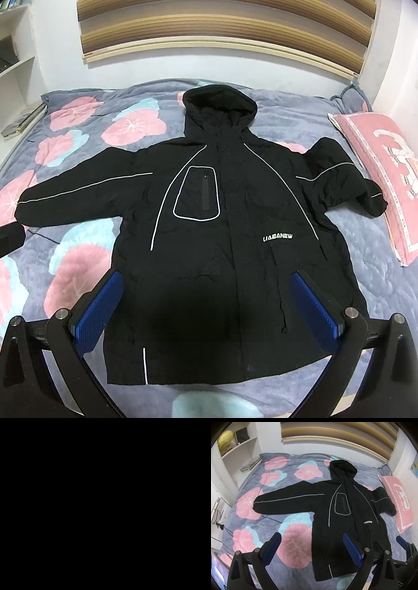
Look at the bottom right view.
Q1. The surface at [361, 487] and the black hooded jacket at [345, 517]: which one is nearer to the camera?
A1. The black hooded jacket at [345, 517]

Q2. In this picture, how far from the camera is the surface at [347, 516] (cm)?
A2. 44.0 cm

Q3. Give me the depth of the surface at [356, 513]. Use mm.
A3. 452 mm

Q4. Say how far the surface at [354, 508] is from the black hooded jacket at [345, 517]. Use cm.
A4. 9.7 cm

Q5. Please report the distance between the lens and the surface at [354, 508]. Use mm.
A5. 468 mm

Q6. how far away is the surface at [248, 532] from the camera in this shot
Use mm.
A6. 349 mm

